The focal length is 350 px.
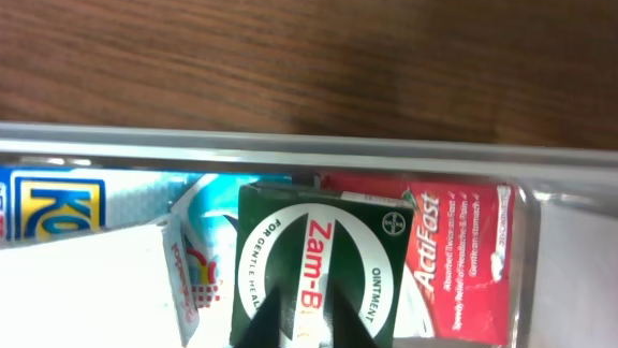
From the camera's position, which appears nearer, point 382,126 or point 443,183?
point 443,183

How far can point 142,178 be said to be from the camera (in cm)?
16.5

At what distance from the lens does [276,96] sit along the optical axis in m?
0.18

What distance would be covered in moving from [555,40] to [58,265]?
0.845ft

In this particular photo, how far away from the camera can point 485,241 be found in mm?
155

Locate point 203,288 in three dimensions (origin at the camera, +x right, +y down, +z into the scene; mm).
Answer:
(-50, 54, 164)

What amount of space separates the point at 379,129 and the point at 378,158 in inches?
0.61

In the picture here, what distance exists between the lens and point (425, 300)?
0.512 feet

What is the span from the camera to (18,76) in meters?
0.18

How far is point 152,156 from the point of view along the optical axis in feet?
0.60

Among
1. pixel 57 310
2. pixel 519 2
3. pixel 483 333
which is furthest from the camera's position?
pixel 519 2

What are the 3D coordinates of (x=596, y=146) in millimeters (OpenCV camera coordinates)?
(155, -15, 188)

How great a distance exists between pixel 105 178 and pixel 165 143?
3.5cm

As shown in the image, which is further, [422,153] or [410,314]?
[422,153]

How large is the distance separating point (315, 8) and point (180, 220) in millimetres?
128

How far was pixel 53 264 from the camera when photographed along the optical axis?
134mm

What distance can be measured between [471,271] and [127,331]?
14.8 centimetres

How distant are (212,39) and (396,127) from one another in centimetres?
10.8

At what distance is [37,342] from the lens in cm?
13.9

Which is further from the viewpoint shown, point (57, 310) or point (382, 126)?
point (382, 126)

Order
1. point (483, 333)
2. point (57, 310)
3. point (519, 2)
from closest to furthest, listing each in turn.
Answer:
1. point (57, 310)
2. point (483, 333)
3. point (519, 2)

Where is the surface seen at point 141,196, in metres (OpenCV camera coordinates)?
(-0.080, 0.010, 0.165)

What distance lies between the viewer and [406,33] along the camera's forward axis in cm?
18.4
